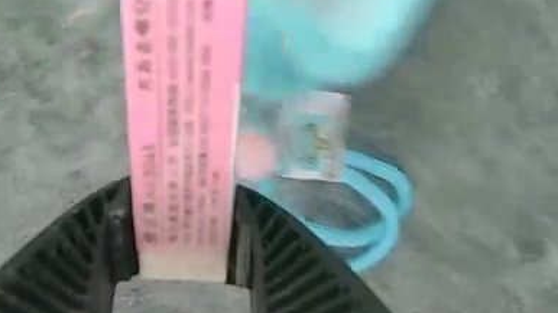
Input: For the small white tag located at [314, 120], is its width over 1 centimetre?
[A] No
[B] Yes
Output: B
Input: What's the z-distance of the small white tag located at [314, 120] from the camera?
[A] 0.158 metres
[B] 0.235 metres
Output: B
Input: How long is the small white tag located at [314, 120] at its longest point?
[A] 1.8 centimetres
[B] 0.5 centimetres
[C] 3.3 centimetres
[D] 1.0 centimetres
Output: C
